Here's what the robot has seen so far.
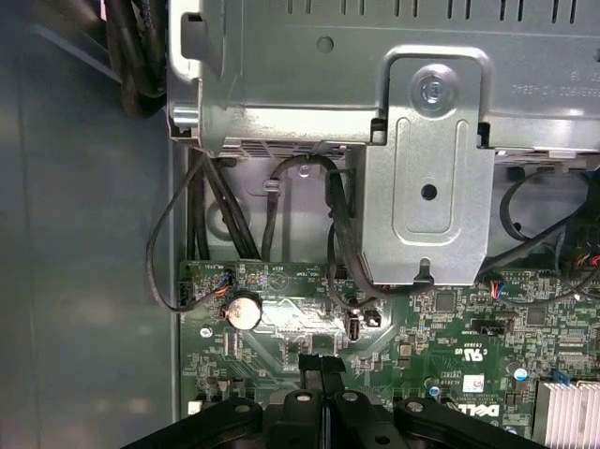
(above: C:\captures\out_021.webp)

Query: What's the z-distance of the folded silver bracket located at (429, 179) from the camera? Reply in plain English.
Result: 5.5 inches.
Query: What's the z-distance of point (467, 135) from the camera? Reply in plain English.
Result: Depth: 5.4 inches.
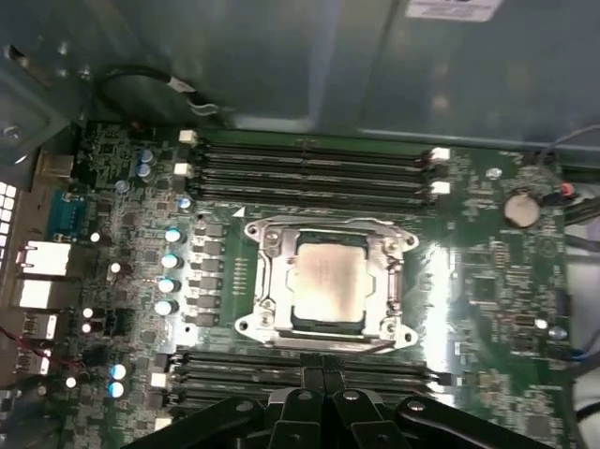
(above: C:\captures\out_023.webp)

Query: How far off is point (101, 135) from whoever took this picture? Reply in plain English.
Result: 9.3 inches or so.
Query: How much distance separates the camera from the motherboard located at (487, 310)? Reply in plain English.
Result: About 8.7 inches.
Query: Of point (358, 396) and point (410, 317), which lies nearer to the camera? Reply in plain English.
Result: Point (358, 396), I think.
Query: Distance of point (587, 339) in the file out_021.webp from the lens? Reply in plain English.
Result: I'd estimate 9.2 inches.
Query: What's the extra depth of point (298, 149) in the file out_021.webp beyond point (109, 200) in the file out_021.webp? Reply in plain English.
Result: Close to 1.2 inches.
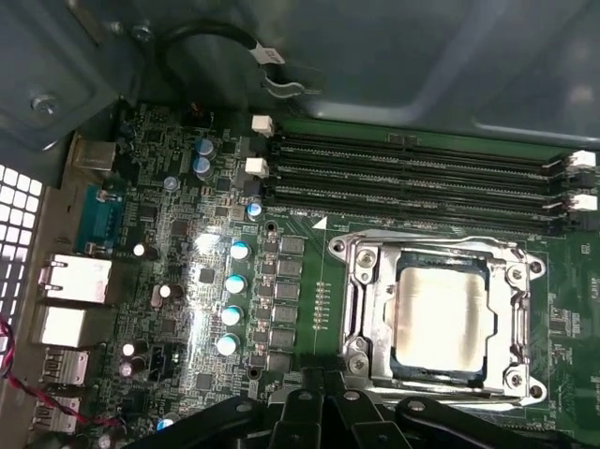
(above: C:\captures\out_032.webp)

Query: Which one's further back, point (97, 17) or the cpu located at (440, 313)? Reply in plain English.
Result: The cpu located at (440, 313), it's more distant.
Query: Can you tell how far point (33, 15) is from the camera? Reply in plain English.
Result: Looks like 3.7 inches.
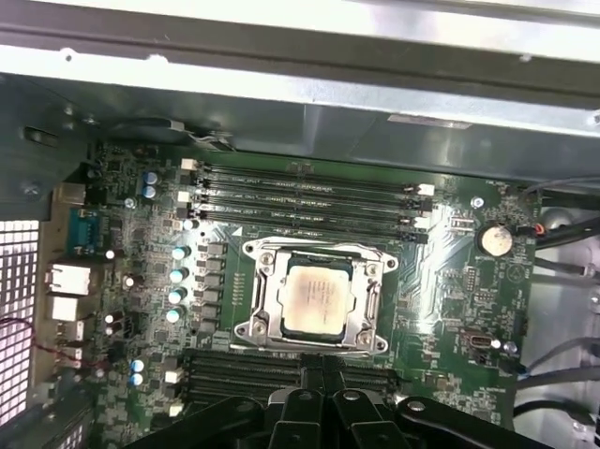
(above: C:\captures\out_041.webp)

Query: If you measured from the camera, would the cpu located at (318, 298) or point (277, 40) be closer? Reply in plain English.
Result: It's point (277, 40).
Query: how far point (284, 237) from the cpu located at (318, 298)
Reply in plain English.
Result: Somewhere around 1.8 inches.
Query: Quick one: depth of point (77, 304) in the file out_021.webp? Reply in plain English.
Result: 4.8 inches from the camera.
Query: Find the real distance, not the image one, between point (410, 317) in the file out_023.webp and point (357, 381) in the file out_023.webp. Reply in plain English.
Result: Roughly 1.9 inches in a straight line.
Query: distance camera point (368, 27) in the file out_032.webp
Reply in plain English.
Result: Depth: 5.0 inches.
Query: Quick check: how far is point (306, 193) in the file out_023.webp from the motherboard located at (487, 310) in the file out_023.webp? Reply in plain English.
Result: Looks like 5.1 inches.
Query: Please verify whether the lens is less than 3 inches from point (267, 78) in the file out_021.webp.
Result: No.
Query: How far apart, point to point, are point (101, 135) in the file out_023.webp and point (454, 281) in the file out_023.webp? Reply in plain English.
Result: Around 9.4 inches, point to point.
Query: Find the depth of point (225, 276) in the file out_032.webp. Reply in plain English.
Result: I'd estimate 6.8 inches.
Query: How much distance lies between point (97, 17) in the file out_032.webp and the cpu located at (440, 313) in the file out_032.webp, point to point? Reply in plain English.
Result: 6.7 inches or so.
